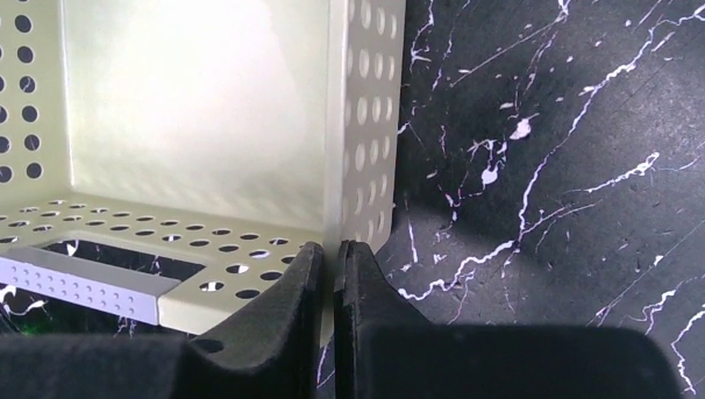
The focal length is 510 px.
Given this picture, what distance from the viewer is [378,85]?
16.9cm

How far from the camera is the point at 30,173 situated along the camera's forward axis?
265 millimetres

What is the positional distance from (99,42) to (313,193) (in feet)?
0.458

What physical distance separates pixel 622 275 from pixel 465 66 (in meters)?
0.101

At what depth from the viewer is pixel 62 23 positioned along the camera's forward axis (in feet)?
0.865

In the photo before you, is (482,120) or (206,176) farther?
(206,176)

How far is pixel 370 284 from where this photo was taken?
0.105 m

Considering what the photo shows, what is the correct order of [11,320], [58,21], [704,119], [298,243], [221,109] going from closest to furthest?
[704,119] < [298,243] < [221,109] < [58,21] < [11,320]

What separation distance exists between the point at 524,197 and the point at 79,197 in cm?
23.2

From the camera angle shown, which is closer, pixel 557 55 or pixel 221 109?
pixel 557 55

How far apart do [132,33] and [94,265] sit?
0.404 feet

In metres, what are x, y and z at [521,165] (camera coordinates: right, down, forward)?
(0.067, -0.013, 0.198)

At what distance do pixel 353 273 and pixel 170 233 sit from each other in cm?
14.0

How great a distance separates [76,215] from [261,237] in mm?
95

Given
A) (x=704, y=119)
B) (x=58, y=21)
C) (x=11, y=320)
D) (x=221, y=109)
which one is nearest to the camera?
(x=704, y=119)

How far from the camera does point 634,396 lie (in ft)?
0.104

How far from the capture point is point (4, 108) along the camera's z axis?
0.800ft

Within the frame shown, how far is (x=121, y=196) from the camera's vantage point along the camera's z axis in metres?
0.276

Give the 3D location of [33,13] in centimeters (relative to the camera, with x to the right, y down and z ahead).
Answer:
(-15.8, -9.2, 24.9)

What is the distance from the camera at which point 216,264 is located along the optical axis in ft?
0.649

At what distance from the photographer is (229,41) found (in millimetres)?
233

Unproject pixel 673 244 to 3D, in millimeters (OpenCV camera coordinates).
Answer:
(118, 17, 182)
